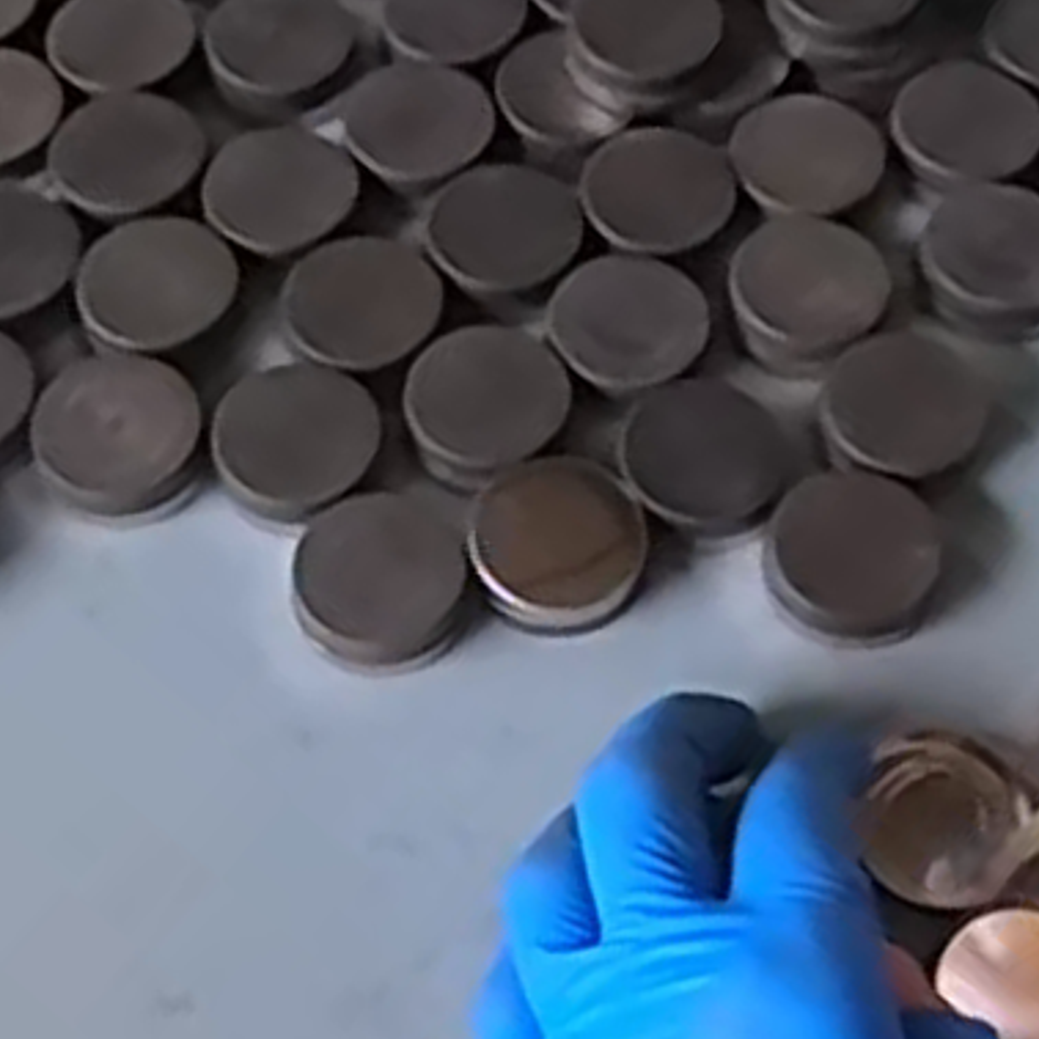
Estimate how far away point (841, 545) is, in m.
0.369
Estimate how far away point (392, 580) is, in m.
0.365
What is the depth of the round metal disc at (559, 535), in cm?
37.3
